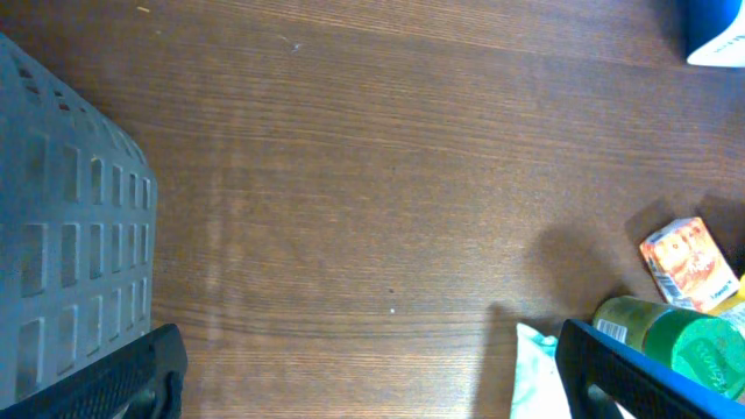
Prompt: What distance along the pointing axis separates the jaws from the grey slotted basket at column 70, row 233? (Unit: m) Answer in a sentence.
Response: For the fingertips to be even with the grey slotted basket at column 70, row 233, the arm must advance 0.083 metres.

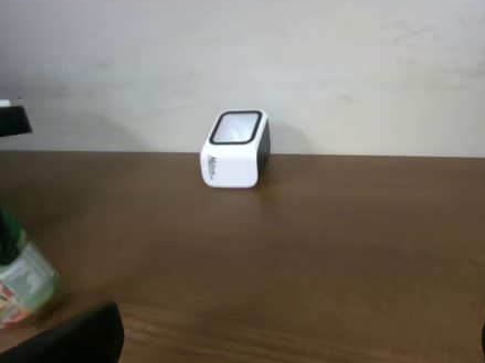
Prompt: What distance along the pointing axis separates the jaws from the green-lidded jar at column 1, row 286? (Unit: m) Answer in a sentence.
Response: For the fingertips to be even with the green-lidded jar at column 1, row 286, the arm must advance 0.154 metres.

